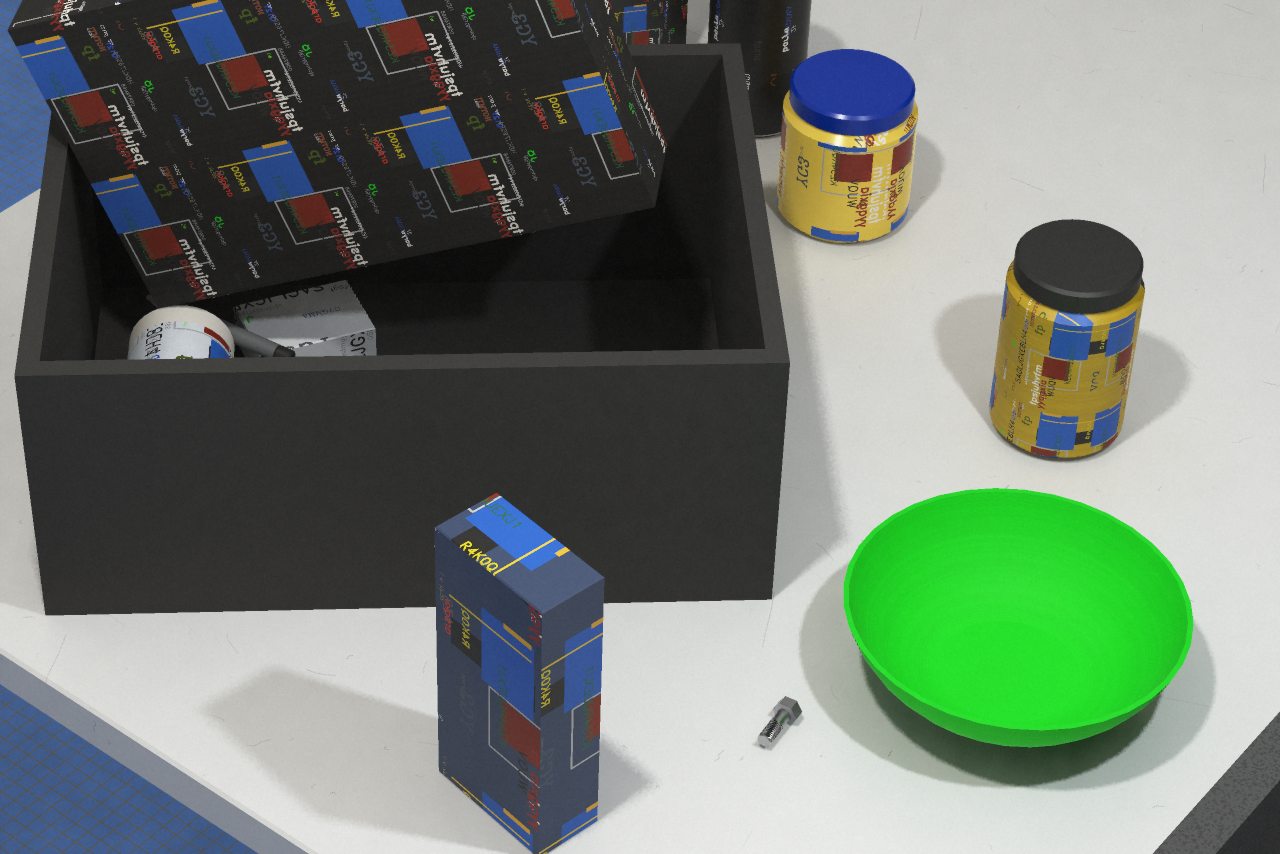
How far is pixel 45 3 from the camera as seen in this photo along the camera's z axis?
1.720 meters

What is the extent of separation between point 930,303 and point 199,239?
1.520 ft

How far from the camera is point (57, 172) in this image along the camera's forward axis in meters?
1.747

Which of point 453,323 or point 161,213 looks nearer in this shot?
point 161,213

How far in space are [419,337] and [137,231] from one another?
20.1 centimetres

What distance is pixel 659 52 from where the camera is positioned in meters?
1.856

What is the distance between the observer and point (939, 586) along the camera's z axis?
1.738m

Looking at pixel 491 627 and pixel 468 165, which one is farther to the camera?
pixel 468 165

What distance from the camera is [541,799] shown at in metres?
1.569

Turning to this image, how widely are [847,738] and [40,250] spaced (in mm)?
506

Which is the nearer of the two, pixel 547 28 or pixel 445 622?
pixel 445 622

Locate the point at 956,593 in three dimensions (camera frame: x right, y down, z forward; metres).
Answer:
(0.175, 0.092, 1.740)

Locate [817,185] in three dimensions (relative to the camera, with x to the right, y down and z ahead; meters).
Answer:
(0.111, -0.151, 1.970)

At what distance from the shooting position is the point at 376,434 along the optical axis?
165.2cm

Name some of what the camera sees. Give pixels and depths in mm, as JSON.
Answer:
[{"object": "box", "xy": [518, 672], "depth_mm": 1528}, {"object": "bowl", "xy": [1017, 615], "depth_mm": 1737}]

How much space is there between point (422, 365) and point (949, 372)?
16.09 inches

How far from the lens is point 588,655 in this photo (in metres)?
1.531

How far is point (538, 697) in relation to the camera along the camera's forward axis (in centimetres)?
152.3
